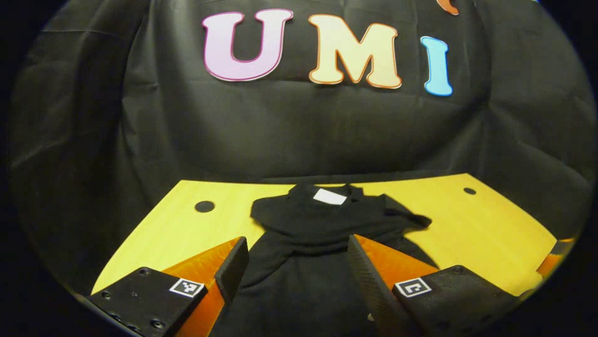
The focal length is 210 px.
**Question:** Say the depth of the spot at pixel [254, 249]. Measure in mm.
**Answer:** Close to 288 millimetres.

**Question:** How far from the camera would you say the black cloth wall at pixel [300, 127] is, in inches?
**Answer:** Close to 24.2 inches.

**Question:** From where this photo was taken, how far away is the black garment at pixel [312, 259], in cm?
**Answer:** About 28.3 centimetres.

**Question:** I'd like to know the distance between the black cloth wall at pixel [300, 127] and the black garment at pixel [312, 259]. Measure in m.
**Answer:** Roughly 0.453 metres.

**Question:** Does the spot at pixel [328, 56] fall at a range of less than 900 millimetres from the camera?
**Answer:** yes

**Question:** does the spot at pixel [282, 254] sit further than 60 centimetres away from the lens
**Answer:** no

